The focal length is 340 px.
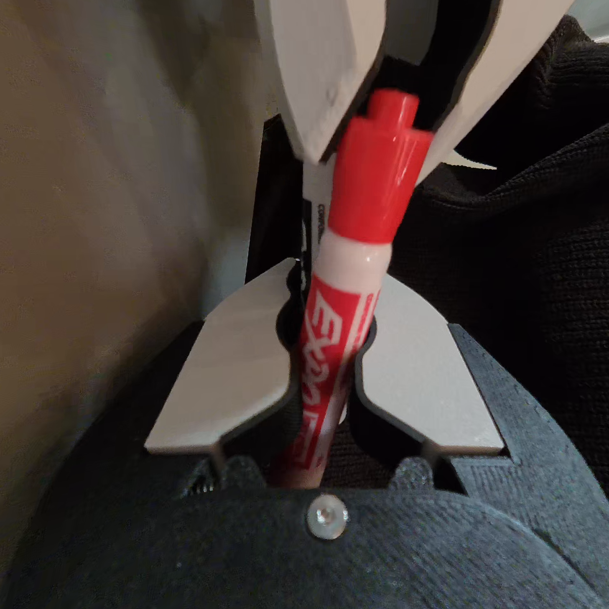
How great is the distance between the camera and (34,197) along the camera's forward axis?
0.259 ft

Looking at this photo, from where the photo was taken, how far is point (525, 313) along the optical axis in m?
0.185

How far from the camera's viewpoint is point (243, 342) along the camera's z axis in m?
0.090

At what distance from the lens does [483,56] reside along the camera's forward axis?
5.9 centimetres

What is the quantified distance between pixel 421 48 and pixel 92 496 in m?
0.116

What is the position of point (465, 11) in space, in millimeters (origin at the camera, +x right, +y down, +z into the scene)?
(32, -58, 61)

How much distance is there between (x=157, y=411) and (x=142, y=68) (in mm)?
102

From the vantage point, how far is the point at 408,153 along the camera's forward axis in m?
0.059

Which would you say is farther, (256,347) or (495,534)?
(256,347)

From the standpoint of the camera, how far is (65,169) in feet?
0.278

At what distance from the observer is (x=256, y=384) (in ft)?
0.257

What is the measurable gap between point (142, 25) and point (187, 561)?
139 millimetres

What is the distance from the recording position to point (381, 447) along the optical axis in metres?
0.073

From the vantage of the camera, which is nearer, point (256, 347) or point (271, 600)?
point (271, 600)

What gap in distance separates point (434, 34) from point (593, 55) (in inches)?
10.90

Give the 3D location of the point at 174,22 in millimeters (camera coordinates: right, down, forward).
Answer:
(-45, -99, 118)

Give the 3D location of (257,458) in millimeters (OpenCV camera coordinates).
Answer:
(-9, 32, 73)

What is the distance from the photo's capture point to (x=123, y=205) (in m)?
0.099

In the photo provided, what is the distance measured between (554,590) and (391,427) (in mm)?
31
